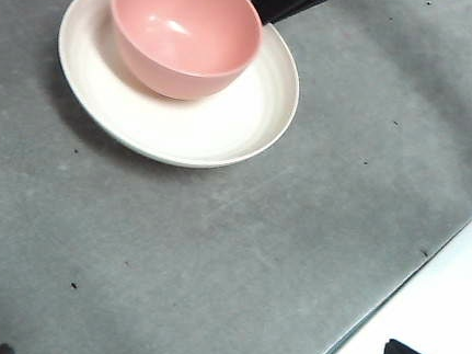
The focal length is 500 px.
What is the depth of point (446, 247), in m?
0.478
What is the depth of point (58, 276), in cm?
36.1
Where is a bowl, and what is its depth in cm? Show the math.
Position in the image: (186, 26)
Edge pixels: (116, 36), (261, 36)
Apparent span = 261 - 116 = 145 px
Actual span ≈ 12.5 cm
Depth = focal length · actual span / apparent span = 500 · 12.5 / 145 = 43.1 cm
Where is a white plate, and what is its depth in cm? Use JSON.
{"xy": [222, 128], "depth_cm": 46.4}
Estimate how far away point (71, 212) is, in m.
0.388
